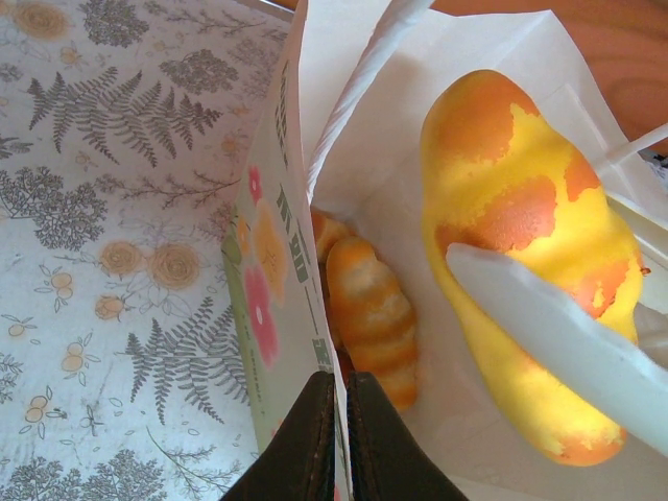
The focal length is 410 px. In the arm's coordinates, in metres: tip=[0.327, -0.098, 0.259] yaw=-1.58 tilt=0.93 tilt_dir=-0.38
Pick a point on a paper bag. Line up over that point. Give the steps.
Paper bag: pixel (362, 145)
Where the gripper would land: (199, 407)
Offset right in the image ≈ 0.054 m
Offset up in the image ≈ 0.141 m
Image right, in the arm's axes = (cos(yaw), sin(yaw)) = (cos(-1.58), sin(-1.58)) = (-0.009, -1.000)
Image up, in the arm's axes = (-sin(yaw), cos(yaw)) = (1.000, -0.009)
Move = offset right × image right + offset up × image up = 0.054 × (-0.009, -1.000) + 0.141 × (1.000, -0.009) = (0.141, -0.055) m
New position = tip + move = (0.327, -0.098) + (0.141, -0.055) = (0.468, -0.153) m
Distance to move = √(0.141² + (-0.055)²) = 0.151 m
Lined up to begin with (within 0.02 m)? 0.151 ≥ 0.02, so no
